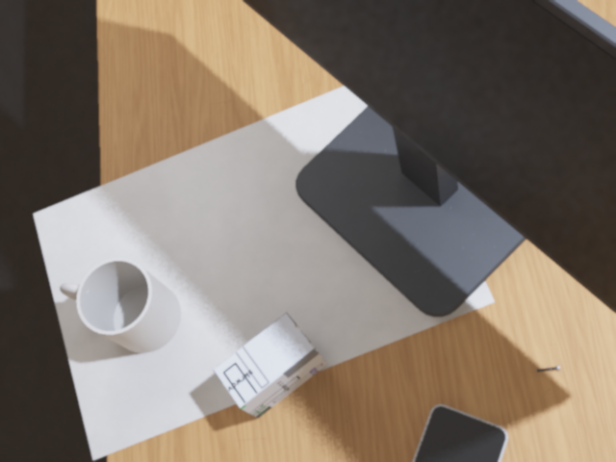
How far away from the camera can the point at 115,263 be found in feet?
2.693

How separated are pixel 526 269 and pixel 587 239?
25.3cm

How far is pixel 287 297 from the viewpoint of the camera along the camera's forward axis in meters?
0.862

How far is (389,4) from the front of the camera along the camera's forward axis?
539mm

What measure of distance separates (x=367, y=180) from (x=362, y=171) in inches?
0.44

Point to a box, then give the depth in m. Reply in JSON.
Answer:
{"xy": [269, 367], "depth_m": 0.767}

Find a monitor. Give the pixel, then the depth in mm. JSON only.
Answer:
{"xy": [480, 122], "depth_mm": 570}

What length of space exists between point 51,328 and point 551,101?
127.1cm

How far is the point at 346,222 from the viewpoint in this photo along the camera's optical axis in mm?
867

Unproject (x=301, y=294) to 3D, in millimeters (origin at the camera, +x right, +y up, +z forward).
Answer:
(-6, -64, 860)

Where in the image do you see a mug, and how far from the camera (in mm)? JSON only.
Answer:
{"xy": [123, 302], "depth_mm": 889}

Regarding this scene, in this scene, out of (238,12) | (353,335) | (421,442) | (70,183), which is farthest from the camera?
(70,183)

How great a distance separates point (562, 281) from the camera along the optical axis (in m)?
0.817

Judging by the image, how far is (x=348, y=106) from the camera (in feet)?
3.025

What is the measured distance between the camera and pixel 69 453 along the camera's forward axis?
5.073 feet

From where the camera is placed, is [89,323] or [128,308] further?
[128,308]

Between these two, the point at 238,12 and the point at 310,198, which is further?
the point at 238,12

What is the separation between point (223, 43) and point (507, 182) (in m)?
0.472

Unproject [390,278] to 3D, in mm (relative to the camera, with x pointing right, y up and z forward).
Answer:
(81, -47, 839)

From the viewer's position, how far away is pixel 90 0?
205.5cm
